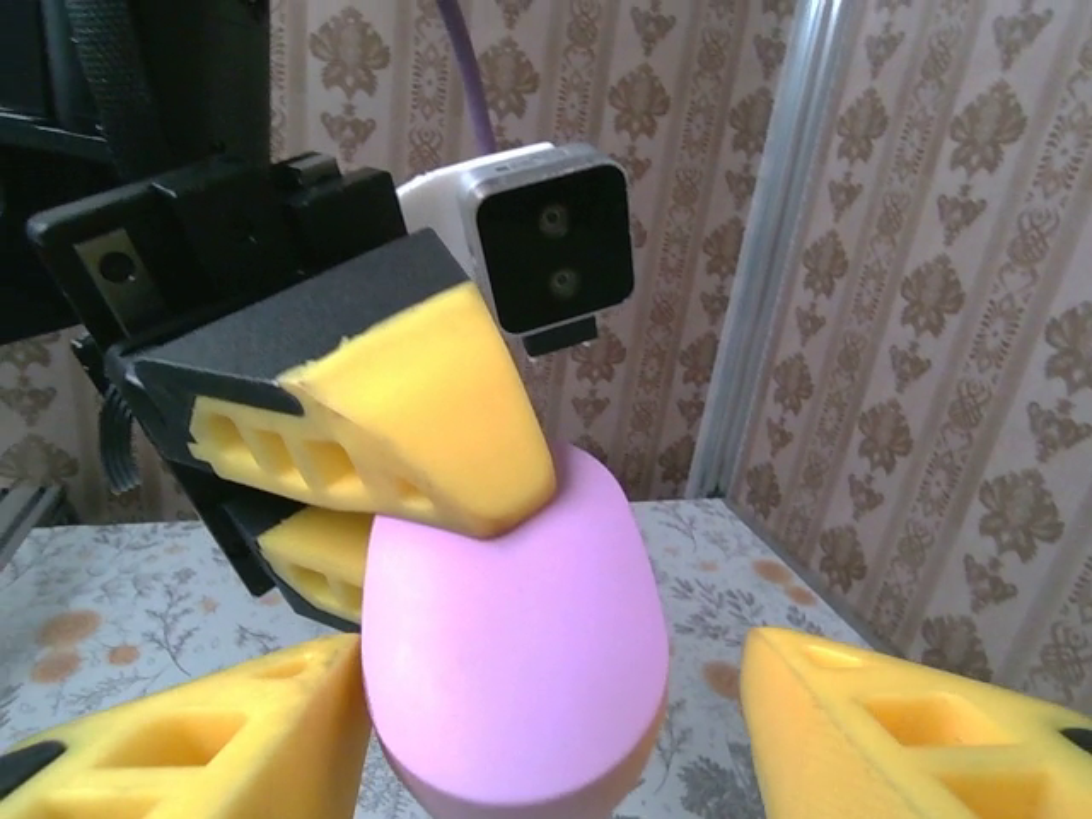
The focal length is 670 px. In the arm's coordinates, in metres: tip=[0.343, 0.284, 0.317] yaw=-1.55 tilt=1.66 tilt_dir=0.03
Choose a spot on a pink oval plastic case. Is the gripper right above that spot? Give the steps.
Pink oval plastic case: pixel (514, 649)
Where the gripper would land: (559, 662)
Gap right in the picture ≈ -0.007 m
Gap up in the picture ≈ -0.009 m
Picture right, in the arm's axes = (cos(yaw), sin(yaw)) = (cos(-1.55), sin(-1.55)) = (0.021, -1.000)
Picture up, in the arm's axes = (-sin(yaw), cos(yaw)) = (1.000, 0.021)
Move = gap right · picture right + gap up · picture up = -0.007 · (0.021, -1.000) + (-0.009) · (1.000, 0.021) = (-0.009, 0.007) m
Target = tip + move = (0.343, 0.284) + (-0.009, 0.007) = (0.334, 0.291) m
Distance to move = √((-0.009)² + 0.007²) = 0.011 m
Lined up (within 0.02 m)? 0.011 < 0.02, so yes
